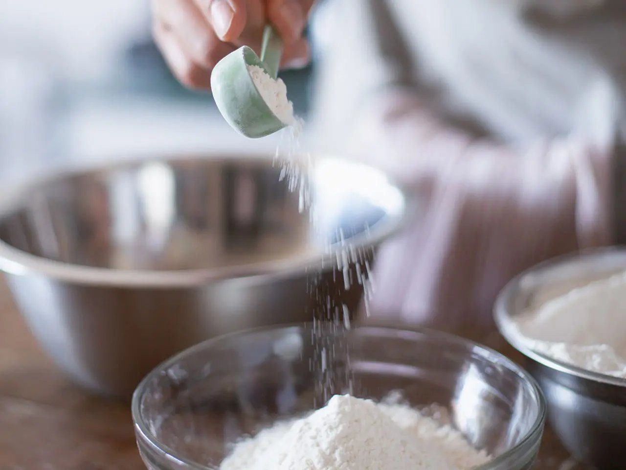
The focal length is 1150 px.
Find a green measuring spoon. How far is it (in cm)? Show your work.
Pixel: (245, 89)
Edge pixels: (242, 133), (266, 26)
Span in pixels = √((266 - 242)² + (133 - 26)²) = 110 px
Real span ≈ 5.0 cm
Distance from the camera = focal length · real span / span in pixels = 1150 · 5.0 / 110 = 52.3 cm
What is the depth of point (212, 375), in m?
0.56
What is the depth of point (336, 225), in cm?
73.2
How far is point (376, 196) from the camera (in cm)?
70.6
